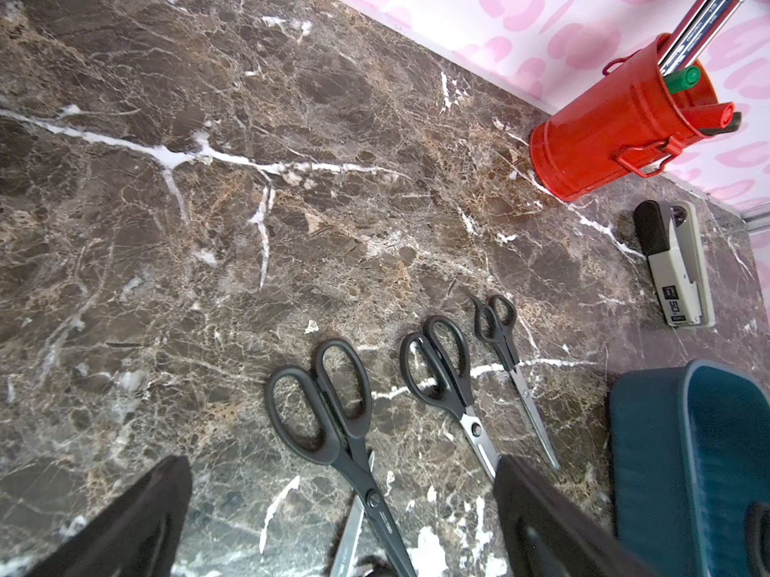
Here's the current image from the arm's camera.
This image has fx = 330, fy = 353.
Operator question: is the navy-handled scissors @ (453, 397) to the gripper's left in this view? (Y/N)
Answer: N
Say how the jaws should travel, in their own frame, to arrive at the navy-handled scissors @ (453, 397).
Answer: right by 8.7 cm, down by 9.5 cm and forward by 12.6 cm
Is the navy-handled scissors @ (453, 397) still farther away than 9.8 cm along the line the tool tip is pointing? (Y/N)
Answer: Y
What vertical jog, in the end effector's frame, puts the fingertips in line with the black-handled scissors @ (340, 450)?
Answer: down by 9.7 cm
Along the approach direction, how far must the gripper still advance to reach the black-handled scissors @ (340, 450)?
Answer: around 8.4 cm
